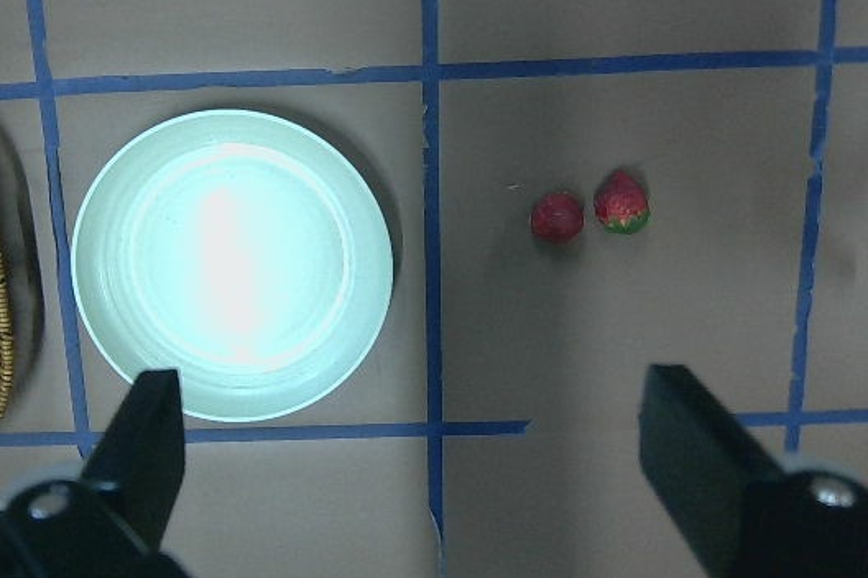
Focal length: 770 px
[request] Is the strawberry located at (622, 202) too wide to fit in a gripper that opens to 0.6 inches? Answer yes or no.
[reply] yes
[request] Which side of the image would the strawberry located at (622, 202) move toward on its way to the plate located at (234, 255), the left or the right?
[reply] left
